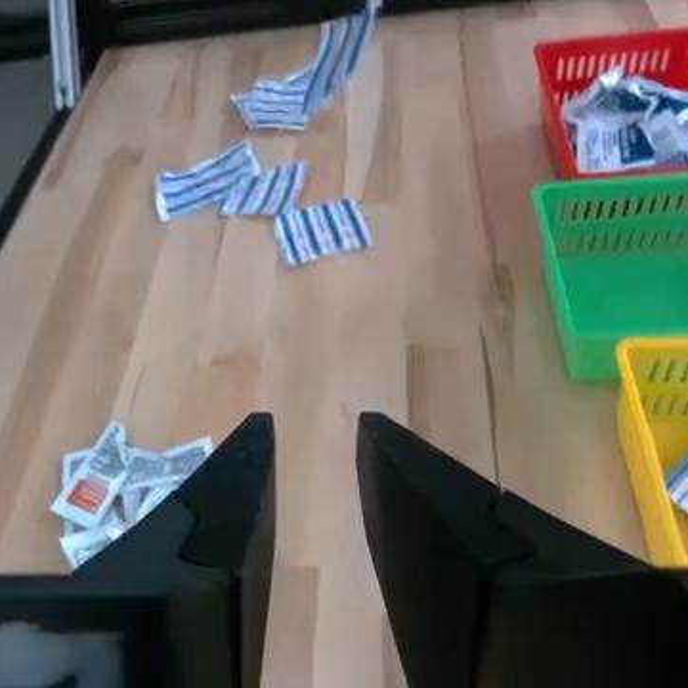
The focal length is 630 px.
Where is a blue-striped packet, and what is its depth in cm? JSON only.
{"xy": [190, 190], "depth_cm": 50.0}
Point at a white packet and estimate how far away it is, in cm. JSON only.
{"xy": [88, 495], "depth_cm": 34.4}
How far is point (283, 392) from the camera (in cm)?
37.0
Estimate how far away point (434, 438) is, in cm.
33.6
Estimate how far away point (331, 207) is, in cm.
45.9
